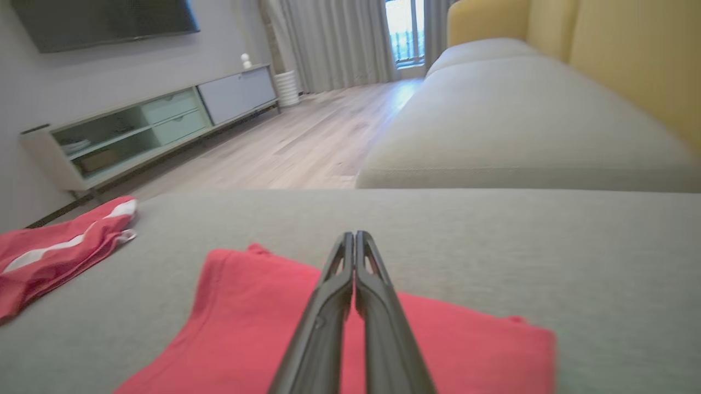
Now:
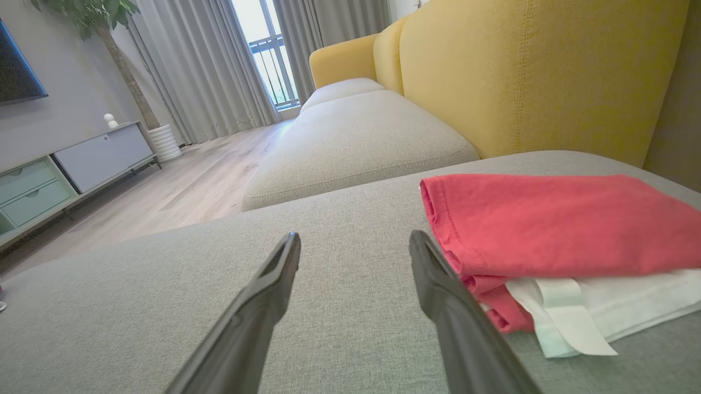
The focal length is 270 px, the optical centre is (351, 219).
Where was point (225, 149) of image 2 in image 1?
[339, 102]
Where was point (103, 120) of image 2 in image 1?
[239, 59]
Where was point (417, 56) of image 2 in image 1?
[612, 16]
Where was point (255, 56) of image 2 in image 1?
[388, 5]
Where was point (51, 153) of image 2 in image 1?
[196, 85]
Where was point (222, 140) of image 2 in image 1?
[337, 93]
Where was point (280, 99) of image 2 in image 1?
[403, 56]
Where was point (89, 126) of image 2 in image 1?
[227, 63]
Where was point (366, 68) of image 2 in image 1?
[515, 26]
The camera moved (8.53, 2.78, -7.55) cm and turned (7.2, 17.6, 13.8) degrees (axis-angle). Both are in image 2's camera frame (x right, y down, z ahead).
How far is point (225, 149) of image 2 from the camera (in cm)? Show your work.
In image 1: (339, 102)
Lens distortion: small
Without the rotation = (339, 102) rotated by (-7.2, -17.6, -13.8) degrees = (230, 150)
Shift in x = 230 - 225 = 5 px, too small to triangulate
Depth ~ 281.3 cm
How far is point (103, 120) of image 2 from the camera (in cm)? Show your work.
In image 1: (239, 59)
Lens distortion: too large to triangulate
Depth ~ 249.6 cm
